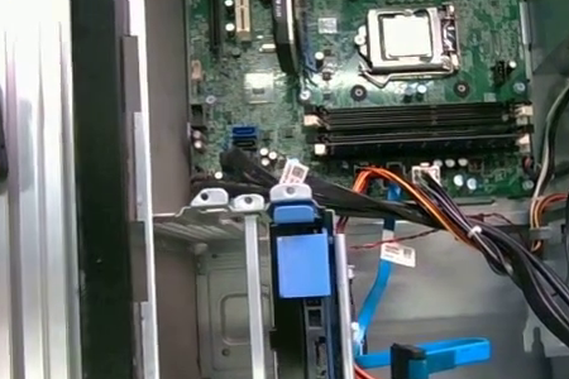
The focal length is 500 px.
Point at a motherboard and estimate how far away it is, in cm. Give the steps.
Position in the image: (345, 54)
Edges: (190, 70), (526, 70)
Span in the image = 526 - 190 = 336 px
True span ≈ 24.3 cm
Depth = focal length * true span / span in the image = 500 * 24.3 / 336 = 36.2 cm
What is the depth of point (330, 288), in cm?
21.7
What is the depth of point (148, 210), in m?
0.199
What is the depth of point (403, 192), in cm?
32.2
